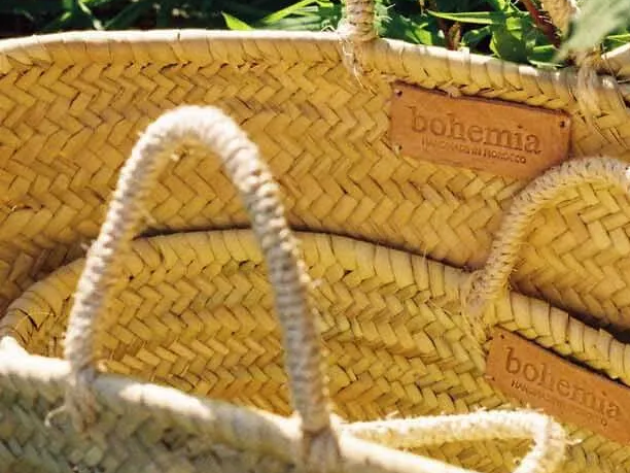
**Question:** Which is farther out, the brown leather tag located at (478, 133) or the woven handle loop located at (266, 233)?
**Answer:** brown leather tag

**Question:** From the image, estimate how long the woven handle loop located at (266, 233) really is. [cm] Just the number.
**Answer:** 12.5

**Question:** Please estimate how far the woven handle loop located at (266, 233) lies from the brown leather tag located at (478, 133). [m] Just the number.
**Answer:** 0.285

